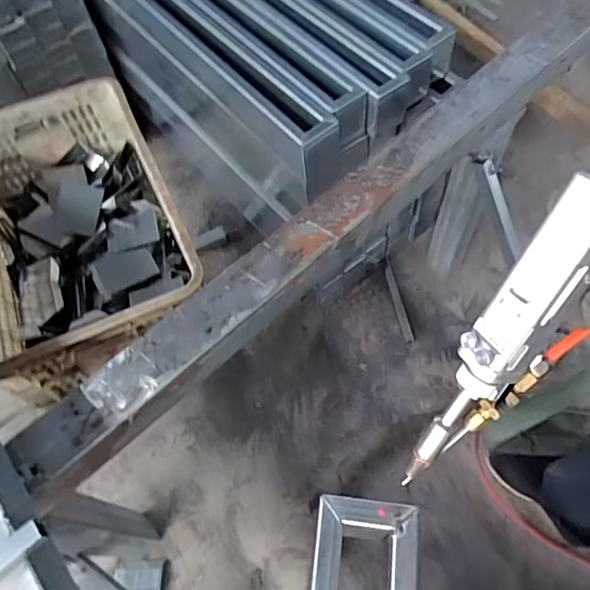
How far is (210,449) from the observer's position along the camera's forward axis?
1273mm

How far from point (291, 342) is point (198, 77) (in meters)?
0.677

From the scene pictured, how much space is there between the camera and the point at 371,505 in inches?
16.68

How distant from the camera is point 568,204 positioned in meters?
0.294

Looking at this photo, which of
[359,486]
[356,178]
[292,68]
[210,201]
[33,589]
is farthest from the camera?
[210,201]

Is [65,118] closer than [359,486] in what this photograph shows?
Yes

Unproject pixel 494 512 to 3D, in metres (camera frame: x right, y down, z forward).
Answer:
(0.457, 0.497, 1.197)

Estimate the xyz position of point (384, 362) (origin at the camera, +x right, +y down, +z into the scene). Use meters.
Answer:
(0.232, 0.173, 1.356)

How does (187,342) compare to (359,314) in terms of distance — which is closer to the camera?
(187,342)

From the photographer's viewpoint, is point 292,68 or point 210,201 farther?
point 210,201

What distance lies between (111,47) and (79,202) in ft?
2.355

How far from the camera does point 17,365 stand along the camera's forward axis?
732 millimetres

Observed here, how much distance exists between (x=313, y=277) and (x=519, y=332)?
517mm

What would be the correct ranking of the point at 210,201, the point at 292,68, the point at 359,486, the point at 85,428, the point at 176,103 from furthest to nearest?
1. the point at 210,201
2. the point at 176,103
3. the point at 359,486
4. the point at 292,68
5. the point at 85,428

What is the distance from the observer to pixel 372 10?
1027 mm

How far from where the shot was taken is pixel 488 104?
899 millimetres

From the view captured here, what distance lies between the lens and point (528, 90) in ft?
3.193

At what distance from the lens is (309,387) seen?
1343mm

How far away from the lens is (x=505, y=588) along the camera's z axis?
3.653 ft

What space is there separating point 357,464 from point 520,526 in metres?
0.381

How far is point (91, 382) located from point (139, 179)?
0.508 metres

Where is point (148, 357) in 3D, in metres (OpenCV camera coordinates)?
(-0.197, 0.085, 0.724)

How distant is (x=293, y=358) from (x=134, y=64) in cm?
89.1
